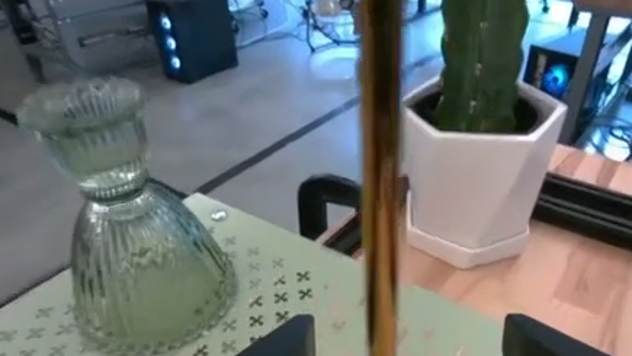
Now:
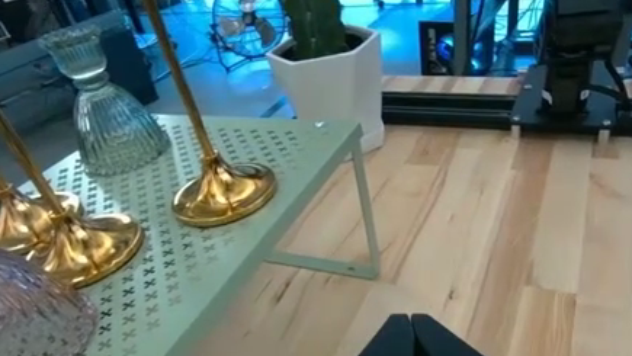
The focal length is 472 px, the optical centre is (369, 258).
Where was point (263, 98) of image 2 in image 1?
[343, 89]
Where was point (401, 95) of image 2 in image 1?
[550, 177]
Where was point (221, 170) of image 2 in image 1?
out of view
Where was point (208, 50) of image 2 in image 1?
[297, 25]
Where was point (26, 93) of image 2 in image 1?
[111, 36]
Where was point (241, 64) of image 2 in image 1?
[328, 48]
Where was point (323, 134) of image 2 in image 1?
out of view
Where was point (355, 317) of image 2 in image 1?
out of view
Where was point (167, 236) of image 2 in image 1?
out of view
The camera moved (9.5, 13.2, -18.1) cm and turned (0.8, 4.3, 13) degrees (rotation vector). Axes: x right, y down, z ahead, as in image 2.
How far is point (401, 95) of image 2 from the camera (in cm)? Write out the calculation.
Same point in image 1: (550, 177)
Lens distortion: small
With the camera's turn undone = (550, 177) rotated by (-0.8, -4.3, -13) degrees = (489, 152)
Shift in x = 489 - 401 = 88 px
Pixels from centre = 489 - 369 = 120 px
Depth = (focal length · move right - pixels from centre · move ahead) / shift = (472 · 9.5 - 120 · (-18.1)) / 88 = (4484 - (-2172)) / 88 = 6656 / 88 = 75.6 cm
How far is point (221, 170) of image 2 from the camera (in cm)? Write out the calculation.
Same point in image 1: out of view, so can't triangulate
Depth by eye ≈ 29.4 cm
